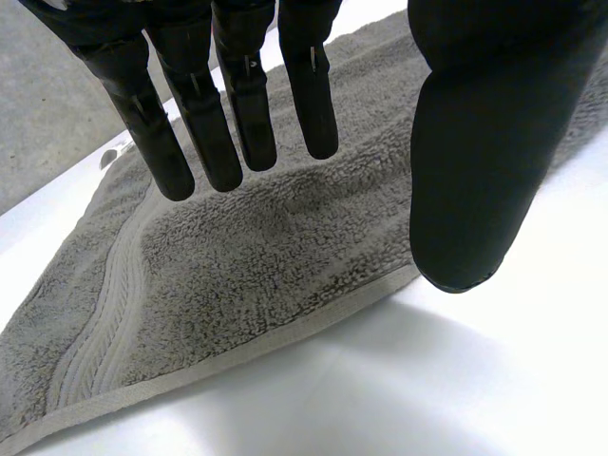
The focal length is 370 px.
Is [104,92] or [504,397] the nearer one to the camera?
[504,397]

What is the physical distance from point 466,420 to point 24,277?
0.379 meters

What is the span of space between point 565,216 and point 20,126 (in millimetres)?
600

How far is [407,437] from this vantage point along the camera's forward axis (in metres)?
0.132

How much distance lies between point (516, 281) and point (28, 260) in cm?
41.2

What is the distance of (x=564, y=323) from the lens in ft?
0.465

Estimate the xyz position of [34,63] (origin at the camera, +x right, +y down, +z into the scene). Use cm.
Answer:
(-35.3, -22.0, 48.2)

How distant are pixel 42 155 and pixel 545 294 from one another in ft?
1.958

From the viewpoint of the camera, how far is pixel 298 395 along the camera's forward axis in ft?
0.520

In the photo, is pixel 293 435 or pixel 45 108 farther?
pixel 45 108

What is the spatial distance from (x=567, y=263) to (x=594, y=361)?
0.139ft

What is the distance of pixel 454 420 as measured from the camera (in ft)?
0.436

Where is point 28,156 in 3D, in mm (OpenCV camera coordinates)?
(-373, -101, 497)

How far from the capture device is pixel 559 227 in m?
0.169

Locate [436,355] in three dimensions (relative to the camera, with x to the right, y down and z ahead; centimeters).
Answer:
(5.3, 5.0, 15.0)

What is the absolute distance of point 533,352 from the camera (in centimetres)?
13.9

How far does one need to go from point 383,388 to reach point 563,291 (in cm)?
8.3

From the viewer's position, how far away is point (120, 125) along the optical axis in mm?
570

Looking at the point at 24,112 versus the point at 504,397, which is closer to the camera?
the point at 504,397

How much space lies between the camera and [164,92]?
60.4 cm

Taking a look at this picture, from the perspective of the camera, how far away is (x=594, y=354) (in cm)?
13.2
